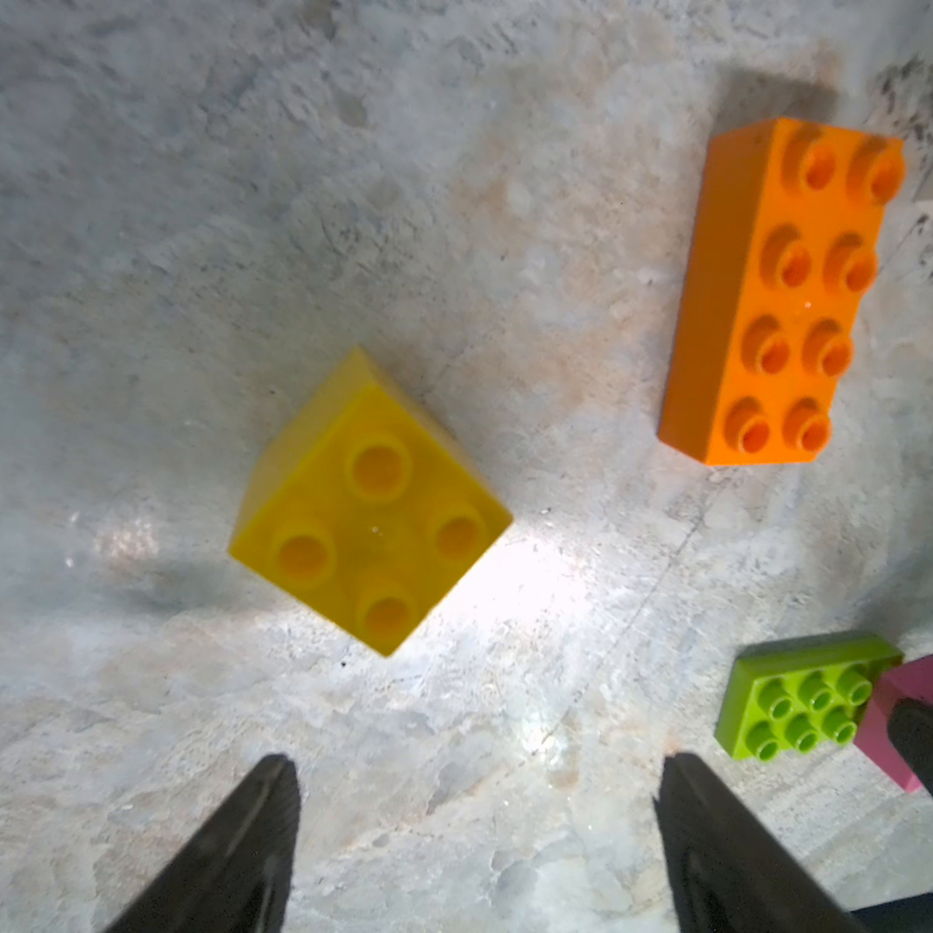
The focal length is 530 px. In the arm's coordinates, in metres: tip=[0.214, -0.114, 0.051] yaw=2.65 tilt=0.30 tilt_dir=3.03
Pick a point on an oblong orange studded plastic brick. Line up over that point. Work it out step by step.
Oblong orange studded plastic brick: pixel (801, 189)
Where the gripper would land: (433, 627)
Error right in the image: about 0.068 m
Error up in the image: about 0.093 m
Image right, in the arm's axes = (cos(yaw), sin(yaw)) = (cos(2.65), sin(2.65)) = (-0.882, 0.472)
Image up, in the arm's axes = (-sin(yaw), cos(yaw)) = (-0.472, -0.882)
Move = error right * image right + error up * image up = 0.068 * (-0.882, 0.472) + 0.093 * (-0.472, -0.882) = (-0.104, -0.050) m
New position = tip + move = (0.214, -0.114) + (-0.104, -0.050) = (0.110, -0.164) m
Length of the move = sqrt((-0.104)^2 + (-0.050)^2) = 0.115 m
Lined up already (within 0.02 m)? 0.115 >= 0.02, so no
